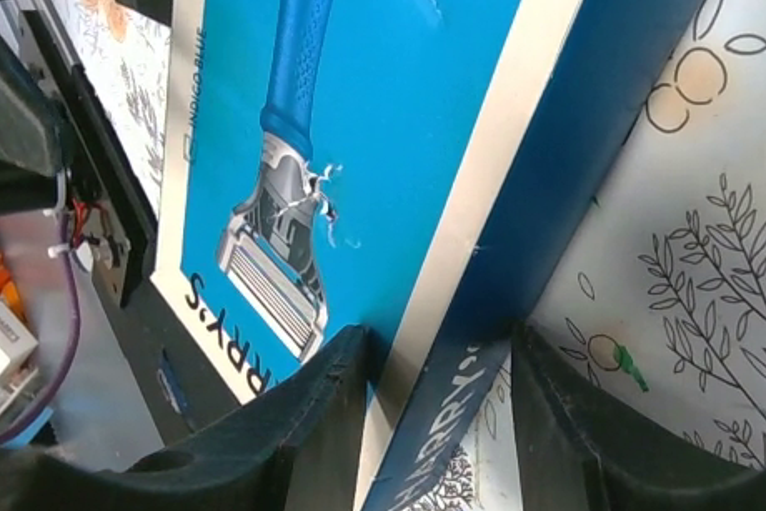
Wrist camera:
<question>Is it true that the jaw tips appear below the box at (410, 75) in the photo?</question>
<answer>Yes.</answer>
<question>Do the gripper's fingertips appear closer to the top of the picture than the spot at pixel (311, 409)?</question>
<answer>Yes.</answer>
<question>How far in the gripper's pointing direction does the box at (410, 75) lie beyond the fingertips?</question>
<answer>1.7 centimeters.</answer>
